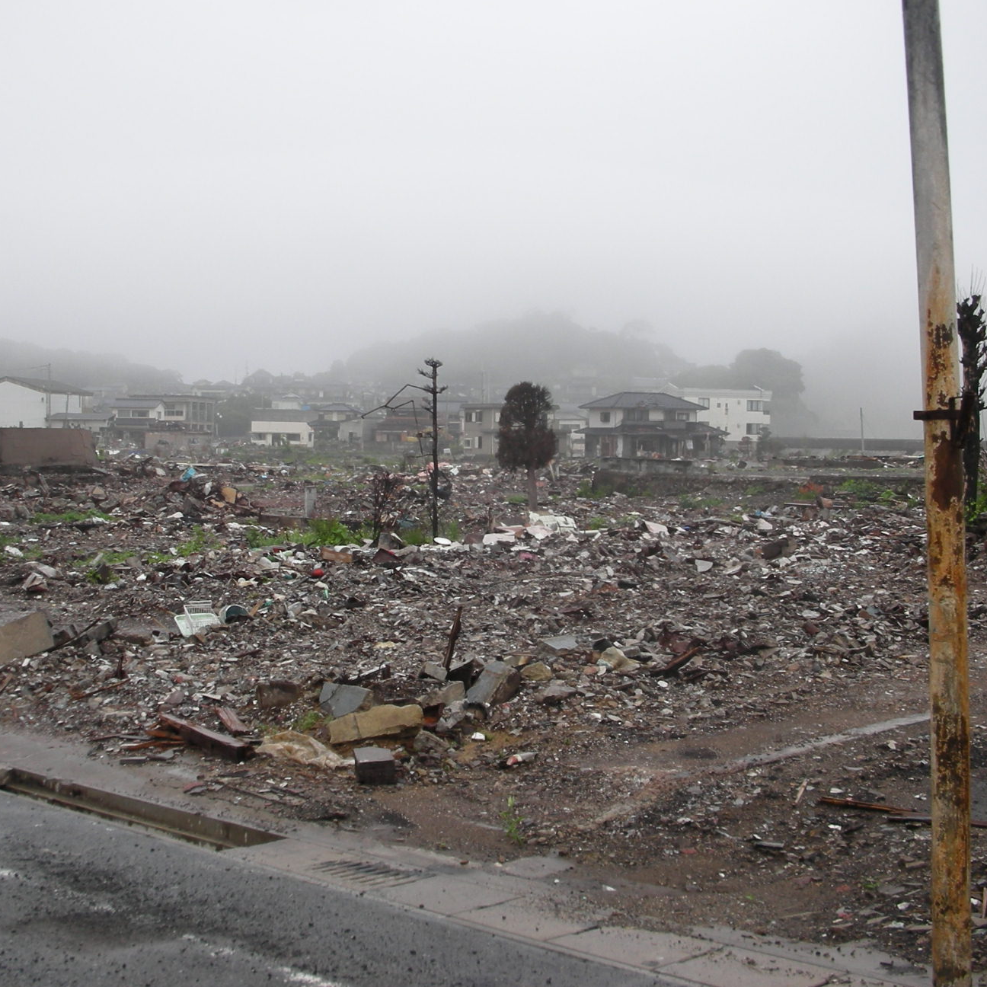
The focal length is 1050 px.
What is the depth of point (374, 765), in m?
7.523
